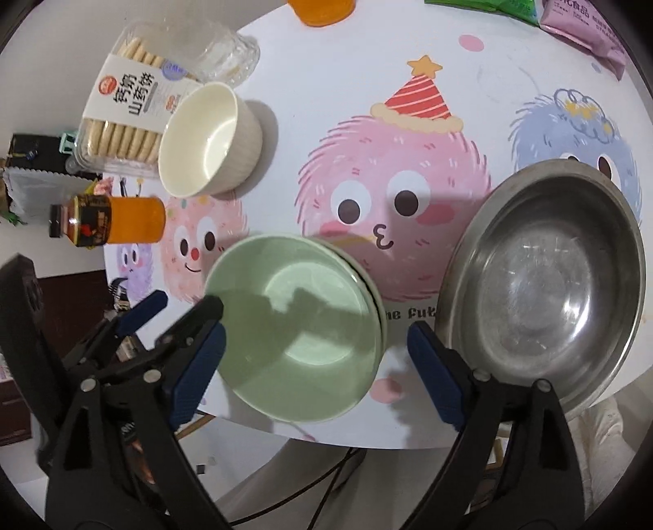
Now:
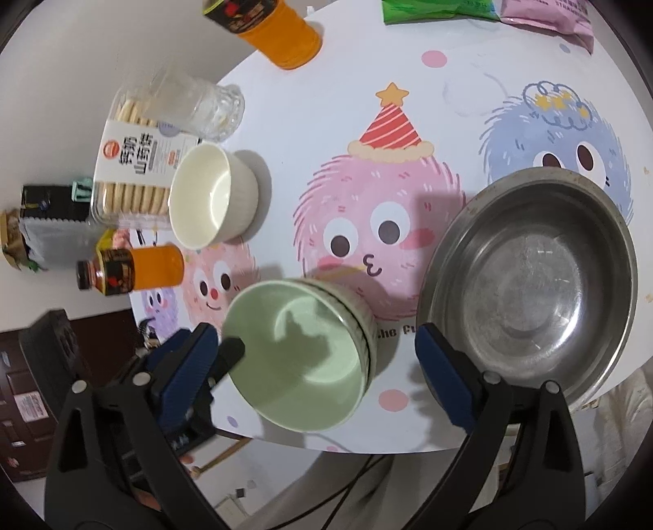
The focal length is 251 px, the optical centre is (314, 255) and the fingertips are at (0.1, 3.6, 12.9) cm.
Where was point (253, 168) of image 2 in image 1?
[261, 119]
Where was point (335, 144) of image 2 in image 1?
[356, 106]
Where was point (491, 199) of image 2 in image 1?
[521, 184]
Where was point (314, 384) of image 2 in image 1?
[303, 366]
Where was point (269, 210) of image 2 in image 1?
[271, 166]
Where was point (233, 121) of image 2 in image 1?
[245, 69]
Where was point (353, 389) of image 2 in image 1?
[352, 376]
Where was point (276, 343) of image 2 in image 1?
[264, 312]
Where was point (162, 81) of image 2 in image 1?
[178, 14]
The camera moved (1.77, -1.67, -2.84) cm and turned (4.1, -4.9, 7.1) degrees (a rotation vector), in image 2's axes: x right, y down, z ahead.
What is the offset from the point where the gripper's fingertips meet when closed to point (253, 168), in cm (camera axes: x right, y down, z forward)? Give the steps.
Same point in image 1: (261, 119)
Lens distortion: too large to triangulate
Depth by eye ≈ 27.0 cm
Right of the camera ≈ -7.0 cm
Down from the camera ≈ -10.0 cm
From the fingertips = (right, down, depth) - fingertips = (-7.0, -10.0, 27.0) - (0.1, 3.6, 12.9) = (-7.1, -13.6, 14.1) cm
Would closing now pinch that exact spot? no
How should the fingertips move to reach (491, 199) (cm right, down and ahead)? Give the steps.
Same point in image 1: (521, 184)
Lens distortion: too large to triangulate
Depth by eye ≈ 11.5 cm
Right of the camera ≈ 10.1 cm
Down from the camera ≈ -3.2 cm
From the fingertips = (right, down, depth) - fingertips = (10.1, -3.2, 11.5) - (0.1, 3.6, 12.9) = (10.0, -6.8, -1.4) cm
Would closing now pinch that exact spot? no
